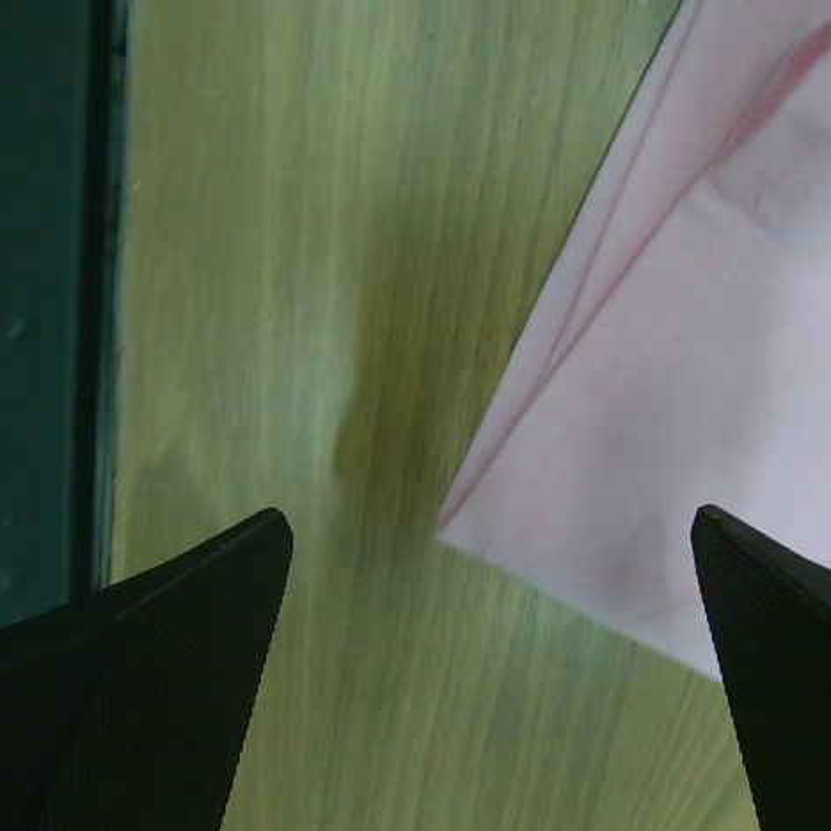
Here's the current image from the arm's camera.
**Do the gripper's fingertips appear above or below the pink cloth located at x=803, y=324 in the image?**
below

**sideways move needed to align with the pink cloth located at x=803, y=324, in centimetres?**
7.3 cm to the right

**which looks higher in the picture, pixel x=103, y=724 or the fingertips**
the fingertips

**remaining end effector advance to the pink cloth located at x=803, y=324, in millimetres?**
around 40 mm

